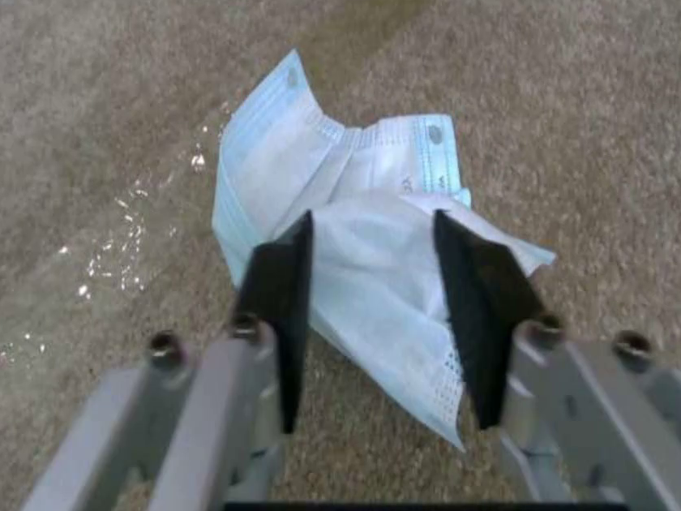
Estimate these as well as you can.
Operator: What depth would a depth sensor at the camera report for the mask seen at <361, 279>, in cm? A rough figure will do. Format: JSON
Robot: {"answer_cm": 13}
Operator: Could you check which is nearer to the camera, the spot at pixel <151, 10> or the spot at pixel <164, 96>? Format: JSON
Robot: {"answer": "spot at pixel <164, 96>"}
Operator: How much extra distance from the camera does the spot at pixel <513, 147> have compared with the spot at pixel <431, 483>, in cm? A rough figure will do. Format: JSON
Robot: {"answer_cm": 6}
Operator: What's the distance from my viewpoint to the spot at pixel <355, 117>, in cm? A rough figure will do. Format: JSON
Robot: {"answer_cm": 20}
Operator: The spot at pixel <66, 38> is it farther from camera than the spot at pixel <486, 259>? Format: JSON
Robot: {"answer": true}
Operator: How far does the mask seen at <361, 279> sit from the spot at pixel <513, 147>, in cm? A rough figure will do. Format: JSON
Robot: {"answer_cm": 10}
